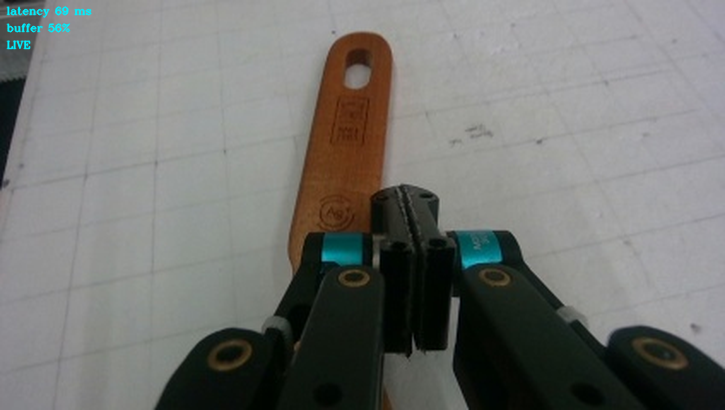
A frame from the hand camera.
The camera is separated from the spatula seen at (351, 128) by 12.1 cm.
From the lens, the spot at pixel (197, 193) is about 12.1 cm away.
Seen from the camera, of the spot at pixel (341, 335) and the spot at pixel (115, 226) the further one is the spot at pixel (115, 226).
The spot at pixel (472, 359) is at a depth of 6.5 cm.
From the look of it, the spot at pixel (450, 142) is 12.8 cm from the camera.
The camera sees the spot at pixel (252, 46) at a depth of 14.9 cm.
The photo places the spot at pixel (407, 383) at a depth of 9.5 cm.
